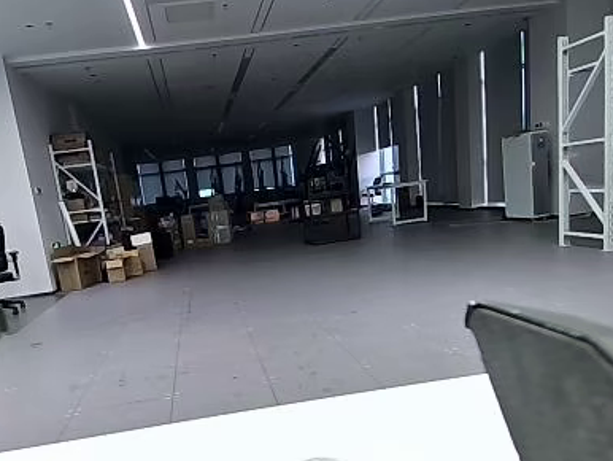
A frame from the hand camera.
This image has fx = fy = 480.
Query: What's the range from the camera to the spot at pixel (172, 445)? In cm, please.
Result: 45.4 centimetres from the camera.
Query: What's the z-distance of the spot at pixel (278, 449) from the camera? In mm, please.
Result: Roughly 437 millimetres.
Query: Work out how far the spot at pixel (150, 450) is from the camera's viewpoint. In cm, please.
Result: The depth is 45.0 centimetres.
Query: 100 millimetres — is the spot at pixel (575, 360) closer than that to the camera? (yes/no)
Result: Yes
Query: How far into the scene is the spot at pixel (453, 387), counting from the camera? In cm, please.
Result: 52.7 centimetres from the camera.
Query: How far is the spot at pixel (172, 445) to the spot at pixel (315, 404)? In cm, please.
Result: ~16.1 centimetres
